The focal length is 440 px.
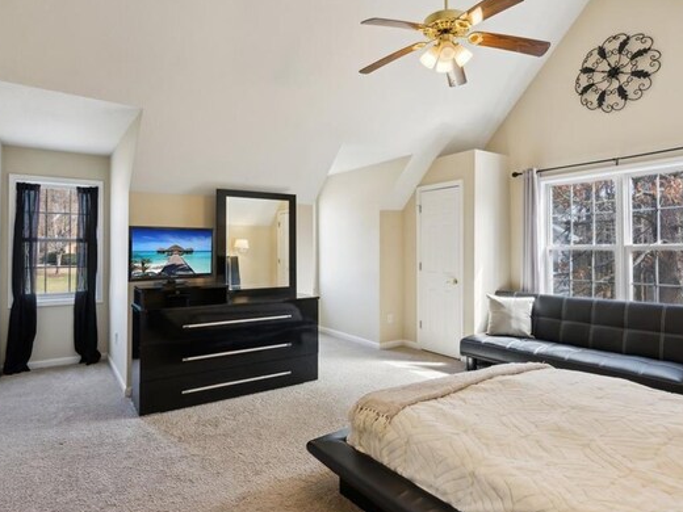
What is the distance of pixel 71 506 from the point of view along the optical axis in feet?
7.04

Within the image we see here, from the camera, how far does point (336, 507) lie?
2.14 m

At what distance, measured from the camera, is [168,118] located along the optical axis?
11.4 feet

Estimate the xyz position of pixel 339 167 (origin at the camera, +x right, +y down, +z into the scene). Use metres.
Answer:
(-0.03, -1.19, 5.87)

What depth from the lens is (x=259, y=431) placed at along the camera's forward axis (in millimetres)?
3035

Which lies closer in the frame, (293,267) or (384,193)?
(293,267)

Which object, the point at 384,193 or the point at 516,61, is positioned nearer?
the point at 516,61

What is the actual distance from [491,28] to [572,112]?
1.34 meters

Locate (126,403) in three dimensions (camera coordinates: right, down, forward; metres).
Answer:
(-1.79, 1.23, 3.59)

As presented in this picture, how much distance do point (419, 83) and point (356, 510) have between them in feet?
11.7

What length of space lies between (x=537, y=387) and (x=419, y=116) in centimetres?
313

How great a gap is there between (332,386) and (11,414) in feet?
8.43

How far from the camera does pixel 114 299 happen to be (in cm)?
451

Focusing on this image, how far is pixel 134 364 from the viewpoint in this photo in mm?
3477

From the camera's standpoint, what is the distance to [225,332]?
368cm

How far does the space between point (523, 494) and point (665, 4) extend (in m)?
4.45

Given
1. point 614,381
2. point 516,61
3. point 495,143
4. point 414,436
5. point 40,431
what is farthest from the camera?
point 495,143

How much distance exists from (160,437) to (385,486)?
186cm

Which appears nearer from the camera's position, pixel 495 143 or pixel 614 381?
pixel 614 381

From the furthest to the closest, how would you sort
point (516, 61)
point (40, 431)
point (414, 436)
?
point (516, 61), point (40, 431), point (414, 436)

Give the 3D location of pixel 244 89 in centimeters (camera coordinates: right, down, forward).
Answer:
(-77, -133, 351)

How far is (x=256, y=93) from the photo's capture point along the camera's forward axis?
3574 mm

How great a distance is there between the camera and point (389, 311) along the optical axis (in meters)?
5.67
